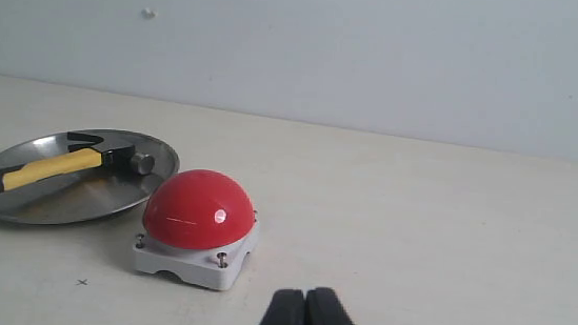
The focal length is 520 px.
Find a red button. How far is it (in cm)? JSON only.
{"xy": [199, 208], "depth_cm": 39.3}
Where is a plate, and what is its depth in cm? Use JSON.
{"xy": [94, 193], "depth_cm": 54.4}
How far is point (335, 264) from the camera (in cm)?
45.2
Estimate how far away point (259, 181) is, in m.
0.579
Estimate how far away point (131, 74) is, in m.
0.783
